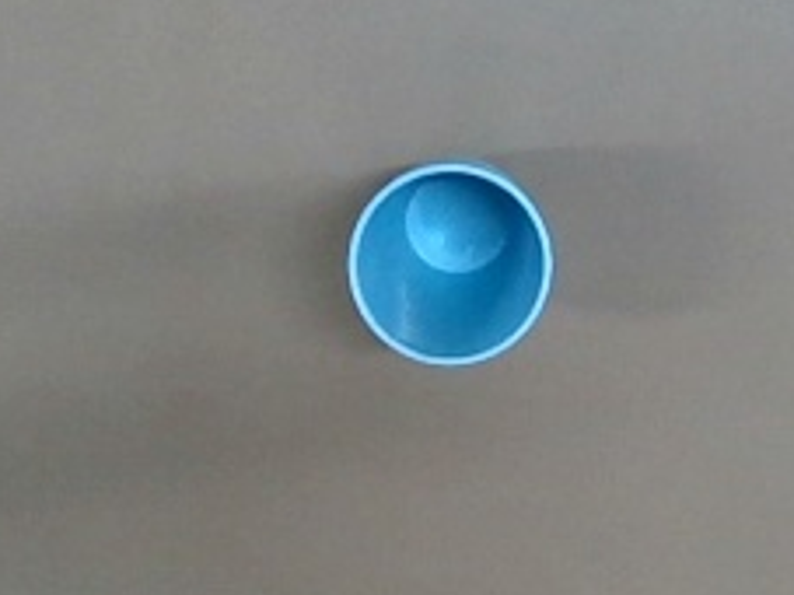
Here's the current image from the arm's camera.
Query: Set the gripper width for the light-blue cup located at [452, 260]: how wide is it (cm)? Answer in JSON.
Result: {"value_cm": 8.6}
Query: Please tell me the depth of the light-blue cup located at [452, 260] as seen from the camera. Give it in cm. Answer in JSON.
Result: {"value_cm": 61.3}
